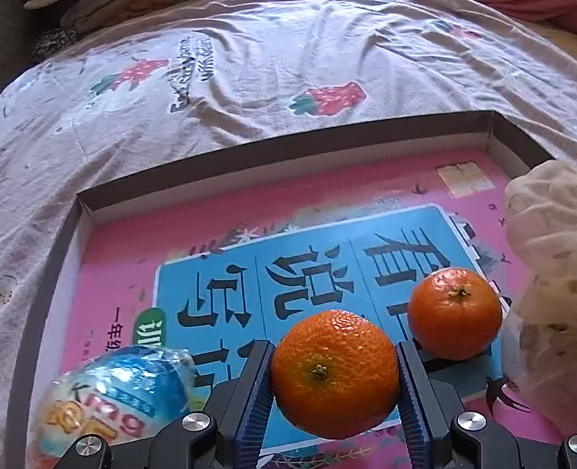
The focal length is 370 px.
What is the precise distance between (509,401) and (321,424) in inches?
3.32

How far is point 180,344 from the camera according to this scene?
0.17 m

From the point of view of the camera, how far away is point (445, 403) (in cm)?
7.9

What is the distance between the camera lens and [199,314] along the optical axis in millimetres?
179

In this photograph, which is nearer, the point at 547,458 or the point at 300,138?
the point at 547,458

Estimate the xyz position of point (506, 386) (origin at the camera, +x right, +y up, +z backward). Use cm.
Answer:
(8.9, -6.3, -12.4)

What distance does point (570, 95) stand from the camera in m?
0.30

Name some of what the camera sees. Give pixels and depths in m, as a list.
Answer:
- orange tangerine [336, 373]: 0.096 m
- blue wrapped snack ball [122, 400]: 0.094 m
- shallow grey box [284, 153]: 0.238 m

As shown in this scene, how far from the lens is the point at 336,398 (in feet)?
0.31

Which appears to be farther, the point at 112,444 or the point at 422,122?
the point at 422,122

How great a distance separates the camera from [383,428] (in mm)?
125

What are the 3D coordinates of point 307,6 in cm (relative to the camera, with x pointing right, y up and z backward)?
(2.0, 40.0, -56.2)

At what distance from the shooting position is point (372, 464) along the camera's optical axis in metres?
0.12

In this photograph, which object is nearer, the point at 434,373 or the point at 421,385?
the point at 421,385

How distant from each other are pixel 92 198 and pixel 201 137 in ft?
0.36

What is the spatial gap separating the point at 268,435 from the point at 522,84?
39.8 centimetres

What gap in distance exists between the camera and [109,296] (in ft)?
0.65

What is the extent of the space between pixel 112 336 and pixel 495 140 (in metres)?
0.28
